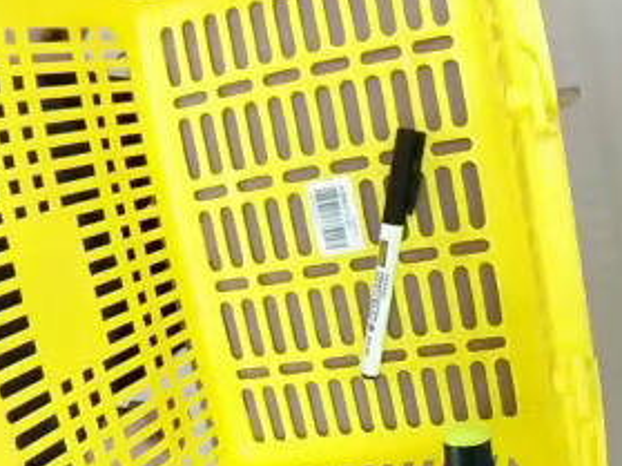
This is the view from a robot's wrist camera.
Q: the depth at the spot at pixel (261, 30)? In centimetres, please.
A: That's 43.4 centimetres.
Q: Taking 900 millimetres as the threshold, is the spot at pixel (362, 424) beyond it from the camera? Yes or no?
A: No
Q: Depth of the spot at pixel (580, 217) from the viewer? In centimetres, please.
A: Close to 40.3 centimetres.
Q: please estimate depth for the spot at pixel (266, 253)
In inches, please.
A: Roughly 17.8 inches from the viewpoint.
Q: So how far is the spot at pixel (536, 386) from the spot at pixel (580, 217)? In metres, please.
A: The distance is about 0.094 metres.
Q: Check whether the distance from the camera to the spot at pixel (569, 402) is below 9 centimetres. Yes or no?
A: No
